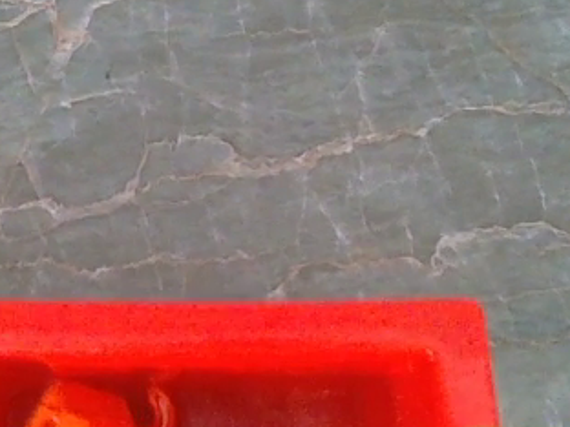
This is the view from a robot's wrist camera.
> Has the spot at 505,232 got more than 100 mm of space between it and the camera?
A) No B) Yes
B)
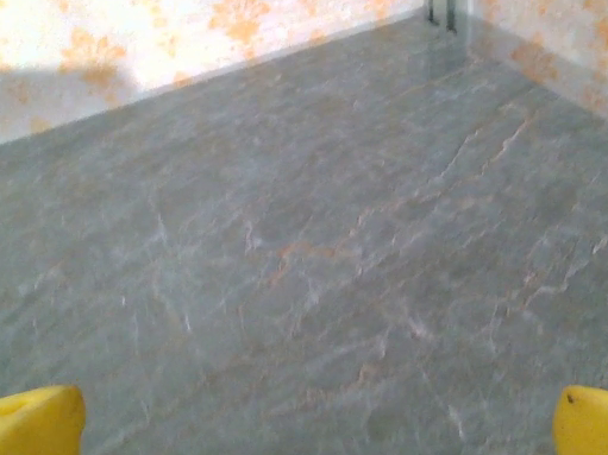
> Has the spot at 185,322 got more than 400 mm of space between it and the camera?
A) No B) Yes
A)
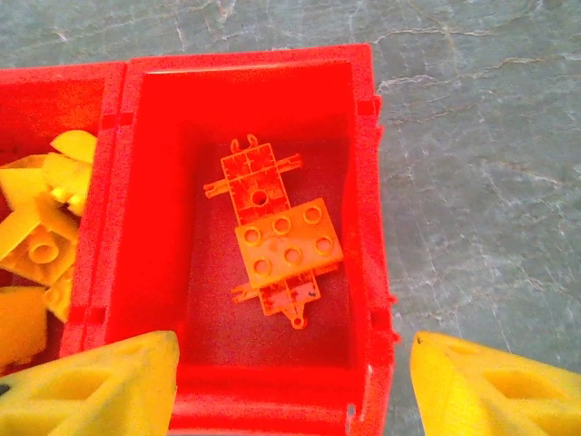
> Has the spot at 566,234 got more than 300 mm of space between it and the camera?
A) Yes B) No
B)
